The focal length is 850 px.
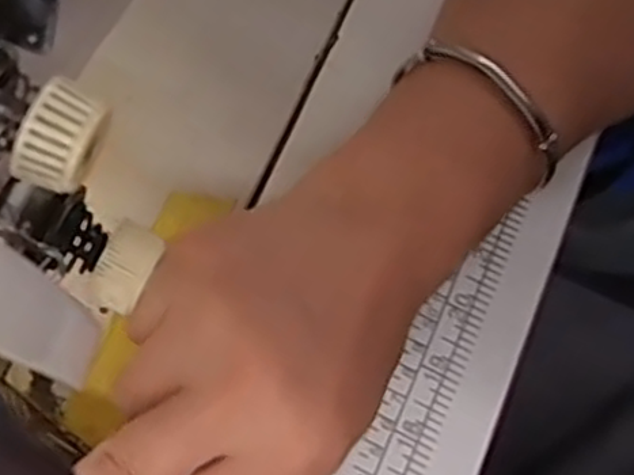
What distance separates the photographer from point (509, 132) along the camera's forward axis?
11.49 inches

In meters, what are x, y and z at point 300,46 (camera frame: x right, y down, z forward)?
(-0.007, -0.079, 0.349)

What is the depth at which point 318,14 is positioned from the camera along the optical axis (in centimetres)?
35.2

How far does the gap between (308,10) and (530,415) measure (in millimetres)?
270

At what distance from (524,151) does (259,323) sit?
0.368 ft

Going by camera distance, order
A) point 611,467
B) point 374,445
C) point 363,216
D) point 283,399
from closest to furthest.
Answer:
1. point 283,399
2. point 363,216
3. point 374,445
4. point 611,467

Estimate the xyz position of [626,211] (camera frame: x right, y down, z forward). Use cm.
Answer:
(37.8, -3.9, 114.9)

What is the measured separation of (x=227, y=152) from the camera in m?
0.334

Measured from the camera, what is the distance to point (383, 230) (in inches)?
10.68

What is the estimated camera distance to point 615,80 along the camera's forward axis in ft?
1.016

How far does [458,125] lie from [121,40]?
138 millimetres

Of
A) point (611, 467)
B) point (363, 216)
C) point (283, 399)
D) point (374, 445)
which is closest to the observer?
point (283, 399)

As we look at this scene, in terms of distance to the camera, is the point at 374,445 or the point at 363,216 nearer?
the point at 363,216

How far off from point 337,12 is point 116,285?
0.662 feet

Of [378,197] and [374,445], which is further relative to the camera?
[374,445]

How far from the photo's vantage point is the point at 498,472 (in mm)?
496

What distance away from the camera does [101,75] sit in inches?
12.83

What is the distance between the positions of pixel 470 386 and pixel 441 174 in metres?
0.094

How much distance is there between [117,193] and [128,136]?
0.023 meters

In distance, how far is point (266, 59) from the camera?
346 mm

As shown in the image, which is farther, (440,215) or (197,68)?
(197,68)

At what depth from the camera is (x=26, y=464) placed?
248 mm

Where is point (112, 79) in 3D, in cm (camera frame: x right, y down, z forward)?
(-8.1, -6.3, 32.7)
